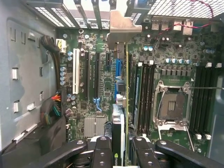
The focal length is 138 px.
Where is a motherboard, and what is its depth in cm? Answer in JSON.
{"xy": [91, 105], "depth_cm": 28.3}
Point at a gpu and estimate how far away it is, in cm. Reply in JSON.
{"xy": [118, 132], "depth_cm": 11.8}
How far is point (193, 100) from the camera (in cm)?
28.4
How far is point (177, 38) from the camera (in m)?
0.269
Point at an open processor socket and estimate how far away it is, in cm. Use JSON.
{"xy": [171, 105], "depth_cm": 28.7}
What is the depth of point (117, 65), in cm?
27.1
